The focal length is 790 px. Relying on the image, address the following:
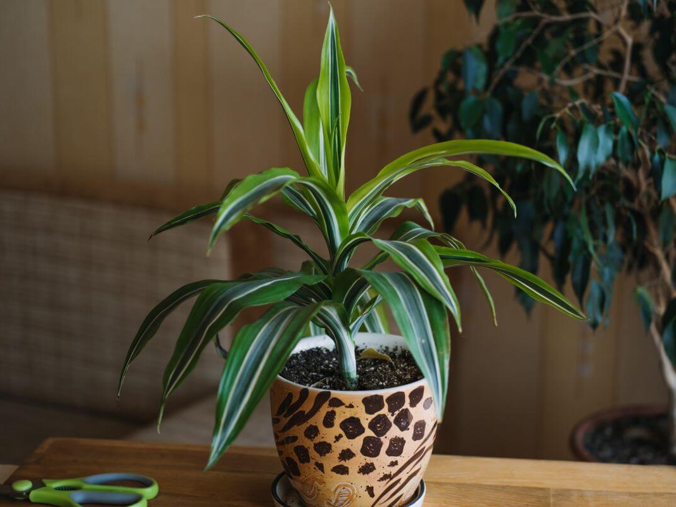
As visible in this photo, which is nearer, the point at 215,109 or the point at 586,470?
the point at 586,470

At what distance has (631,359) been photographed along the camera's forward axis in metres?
1.72

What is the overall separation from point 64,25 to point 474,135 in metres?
1.22

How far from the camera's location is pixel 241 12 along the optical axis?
1.83 metres

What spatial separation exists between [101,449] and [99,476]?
106mm

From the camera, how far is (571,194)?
1.17 meters

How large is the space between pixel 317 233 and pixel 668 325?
29.4 inches

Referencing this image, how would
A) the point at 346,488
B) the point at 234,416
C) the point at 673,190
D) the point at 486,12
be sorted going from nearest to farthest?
1. the point at 234,416
2. the point at 346,488
3. the point at 673,190
4. the point at 486,12

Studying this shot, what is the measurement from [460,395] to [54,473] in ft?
3.67

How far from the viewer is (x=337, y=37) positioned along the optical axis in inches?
30.8

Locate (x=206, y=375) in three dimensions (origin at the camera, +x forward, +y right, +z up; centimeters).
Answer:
(174, -29, -27)

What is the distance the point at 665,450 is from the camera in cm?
146

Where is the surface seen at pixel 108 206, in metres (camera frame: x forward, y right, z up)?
(1.82, -0.53, 0.11)

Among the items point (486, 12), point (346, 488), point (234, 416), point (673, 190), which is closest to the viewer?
point (234, 416)

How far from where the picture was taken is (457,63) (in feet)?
4.54

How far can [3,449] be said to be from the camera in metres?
1.63

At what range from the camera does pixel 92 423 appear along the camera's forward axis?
177 centimetres

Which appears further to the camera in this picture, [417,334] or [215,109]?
[215,109]

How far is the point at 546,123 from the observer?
48.7 inches

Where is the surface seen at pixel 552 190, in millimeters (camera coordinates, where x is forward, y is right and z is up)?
(1178, 316, 93)

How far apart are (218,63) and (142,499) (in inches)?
48.7

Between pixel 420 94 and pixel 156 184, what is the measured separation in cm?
86

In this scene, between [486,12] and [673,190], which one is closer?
[673,190]
